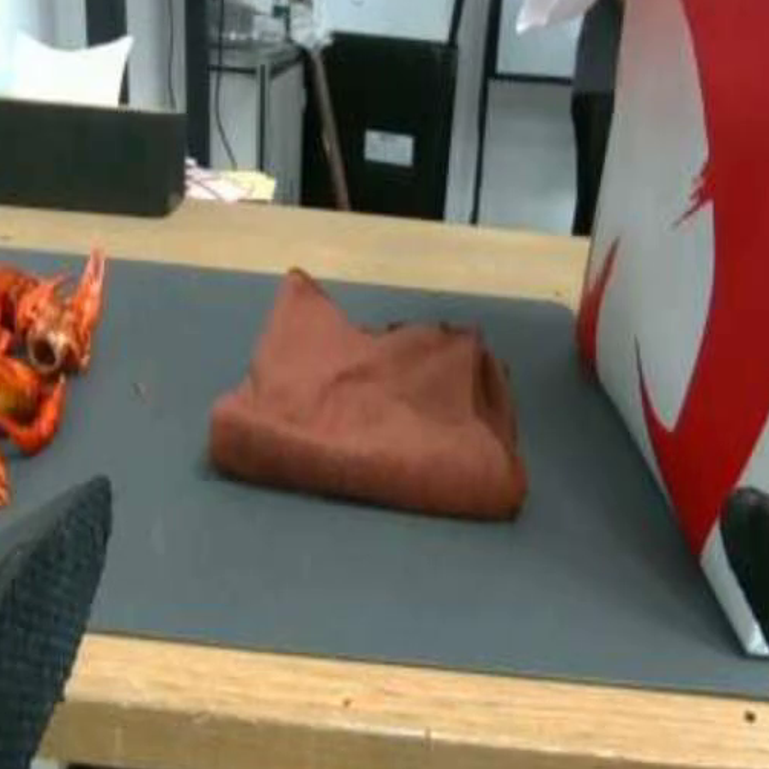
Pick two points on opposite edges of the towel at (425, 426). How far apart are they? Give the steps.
Actual span ≈ 14.9 cm
Endpoints: (248, 368), (525, 460)
Apparent span = √((525 - 248)² + (460 - 368)²) = 292 px
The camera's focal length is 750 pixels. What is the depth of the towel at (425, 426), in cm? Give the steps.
Distance from the camera = focal length · actual span / apparent span = 750 · 14.9 / 292 = 38.3 cm
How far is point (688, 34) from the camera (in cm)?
32.0
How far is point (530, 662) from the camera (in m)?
0.270
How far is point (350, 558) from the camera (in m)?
0.313
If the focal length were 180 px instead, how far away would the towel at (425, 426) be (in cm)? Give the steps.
Distance from the camera = focal length · actual span / apparent span = 180 · 14.9 / 292 = 9.2 cm
